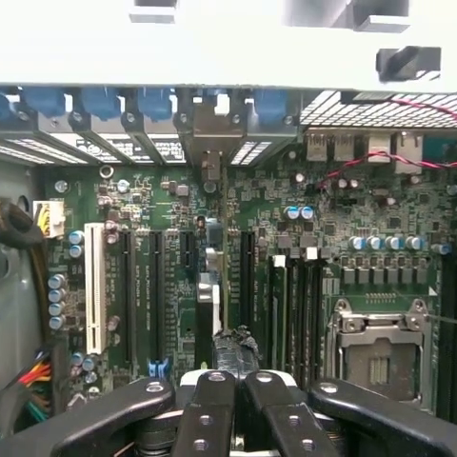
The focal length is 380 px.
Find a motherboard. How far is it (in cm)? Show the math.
Pixel: (302, 254)
Opposite edges: (50, 263), (441, 273)
Apparent size = √((441 - 50)² + (273 - 263)²) = 391 px
Physical size ≈ 27.3 cm
Depth = focal length · physical size / apparent size = 380 · 27.3 / 391 = 26.5 cm
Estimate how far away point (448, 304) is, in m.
0.265
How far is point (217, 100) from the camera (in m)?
0.146
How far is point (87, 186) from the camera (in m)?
0.252
